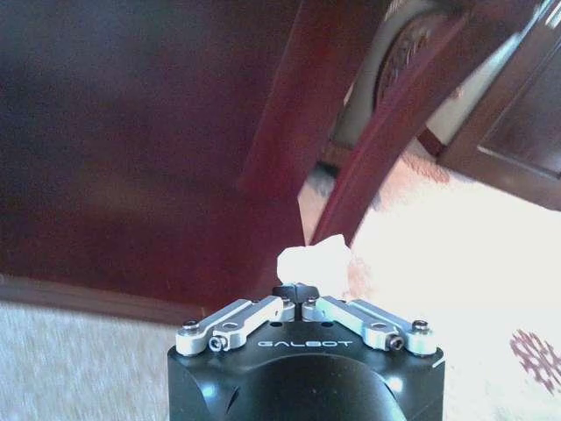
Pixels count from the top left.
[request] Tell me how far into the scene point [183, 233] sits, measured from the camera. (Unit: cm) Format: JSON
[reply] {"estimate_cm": 77.8}
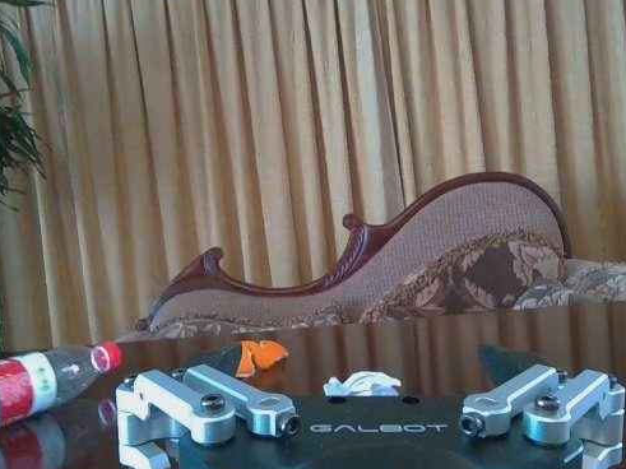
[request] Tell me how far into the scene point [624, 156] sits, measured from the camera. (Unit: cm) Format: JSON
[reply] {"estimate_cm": 229.3}
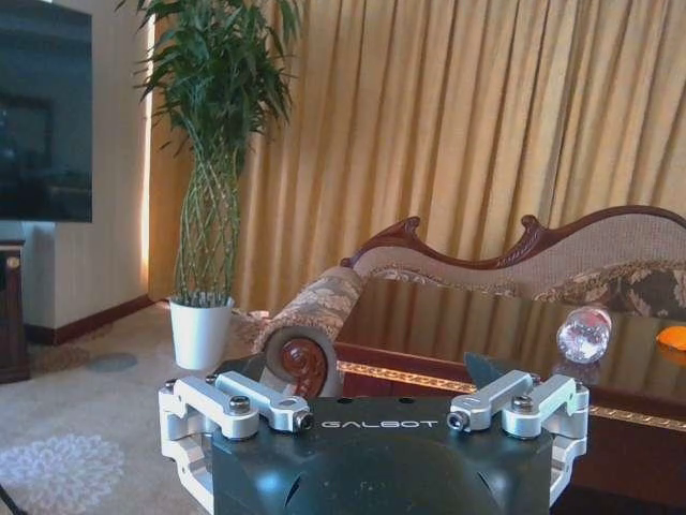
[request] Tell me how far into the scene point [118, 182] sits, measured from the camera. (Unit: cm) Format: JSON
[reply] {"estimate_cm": 257.9}
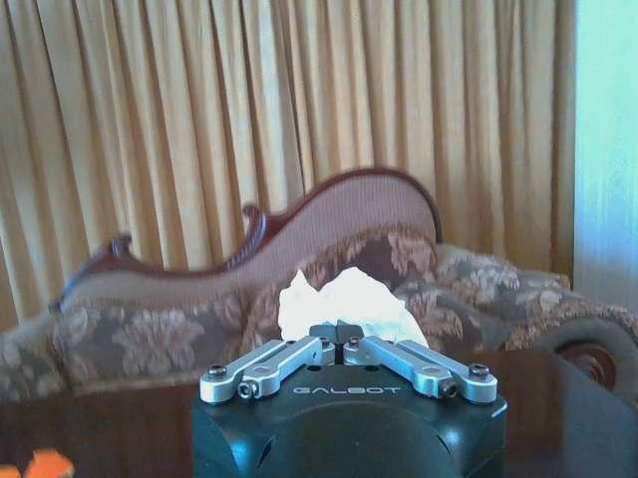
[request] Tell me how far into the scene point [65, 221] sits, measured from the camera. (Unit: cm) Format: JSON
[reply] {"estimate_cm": 216.1}
